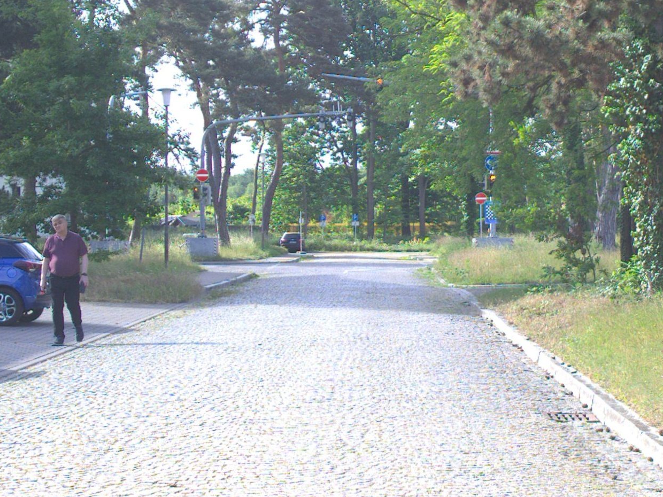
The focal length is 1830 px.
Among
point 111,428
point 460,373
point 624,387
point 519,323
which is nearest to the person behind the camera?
point 111,428

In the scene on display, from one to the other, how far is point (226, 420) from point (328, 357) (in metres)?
7.24

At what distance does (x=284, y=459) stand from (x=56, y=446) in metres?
1.84

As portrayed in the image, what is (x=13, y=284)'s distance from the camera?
29.8 m

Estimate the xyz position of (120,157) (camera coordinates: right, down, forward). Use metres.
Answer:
(-4.80, -2.05, 41.79)

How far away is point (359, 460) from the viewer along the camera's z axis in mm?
12334

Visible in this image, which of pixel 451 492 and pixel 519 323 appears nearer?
pixel 451 492

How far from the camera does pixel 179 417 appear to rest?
15.2 metres

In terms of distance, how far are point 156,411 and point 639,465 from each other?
4755 mm

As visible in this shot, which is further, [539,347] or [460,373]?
[539,347]

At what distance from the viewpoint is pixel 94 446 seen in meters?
13.2

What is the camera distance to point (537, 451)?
42.8 ft

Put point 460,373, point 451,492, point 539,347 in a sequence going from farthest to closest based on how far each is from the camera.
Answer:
point 539,347
point 460,373
point 451,492

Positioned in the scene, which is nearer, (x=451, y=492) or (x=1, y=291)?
(x=451, y=492)

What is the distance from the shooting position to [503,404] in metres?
16.8

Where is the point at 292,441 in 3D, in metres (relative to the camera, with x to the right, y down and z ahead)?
(-0.28, 1.40, 13.42)

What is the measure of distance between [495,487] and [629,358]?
7.80m

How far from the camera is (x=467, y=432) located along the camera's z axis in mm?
14396

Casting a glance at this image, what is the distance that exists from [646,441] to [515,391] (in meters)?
4.19

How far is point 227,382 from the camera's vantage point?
1845cm

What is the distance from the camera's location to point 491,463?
12408mm

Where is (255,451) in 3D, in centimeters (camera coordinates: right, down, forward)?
(-53, 139, 1268)

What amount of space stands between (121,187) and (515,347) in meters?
18.1
